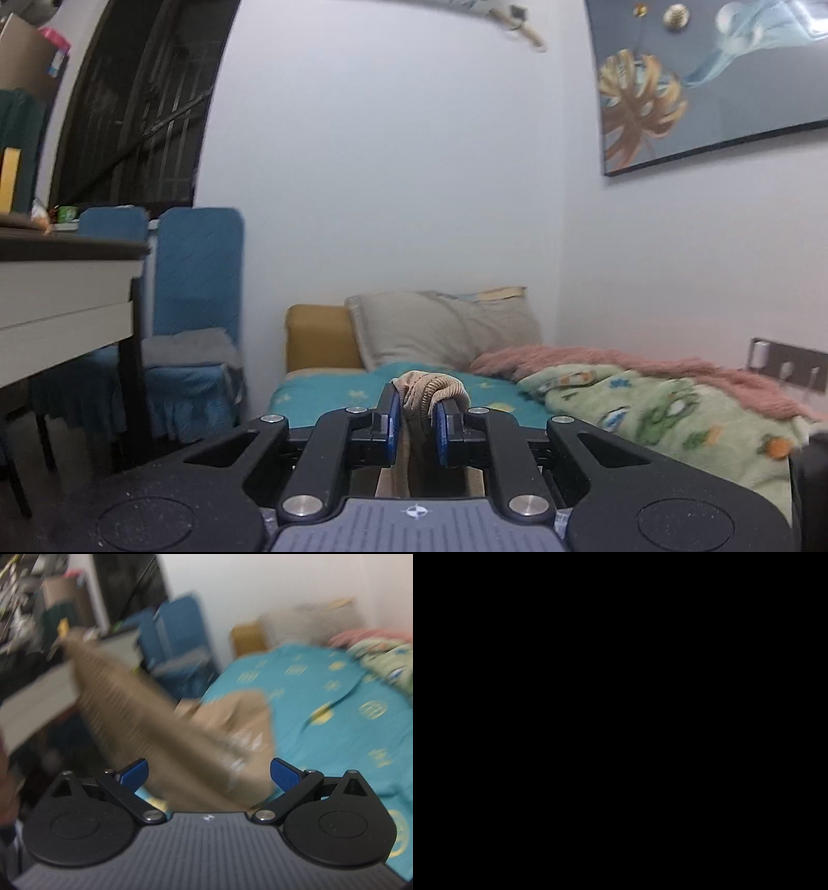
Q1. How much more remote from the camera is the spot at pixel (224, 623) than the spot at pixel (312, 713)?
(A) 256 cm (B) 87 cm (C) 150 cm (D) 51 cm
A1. (B) 87 cm

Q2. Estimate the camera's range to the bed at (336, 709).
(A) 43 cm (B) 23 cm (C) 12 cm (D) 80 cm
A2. (A) 43 cm

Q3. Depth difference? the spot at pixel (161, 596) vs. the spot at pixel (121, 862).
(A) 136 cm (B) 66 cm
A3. (A) 136 cm

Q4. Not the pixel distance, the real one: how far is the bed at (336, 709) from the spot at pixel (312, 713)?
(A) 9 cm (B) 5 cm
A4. (A) 9 cm

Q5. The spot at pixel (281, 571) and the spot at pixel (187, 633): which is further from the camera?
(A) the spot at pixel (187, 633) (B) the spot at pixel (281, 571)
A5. (A) the spot at pixel (187, 633)

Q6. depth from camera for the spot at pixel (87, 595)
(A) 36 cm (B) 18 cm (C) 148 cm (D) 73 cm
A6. (C) 148 cm

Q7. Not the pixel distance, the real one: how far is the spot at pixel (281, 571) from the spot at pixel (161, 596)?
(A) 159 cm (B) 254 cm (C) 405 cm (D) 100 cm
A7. (D) 100 cm

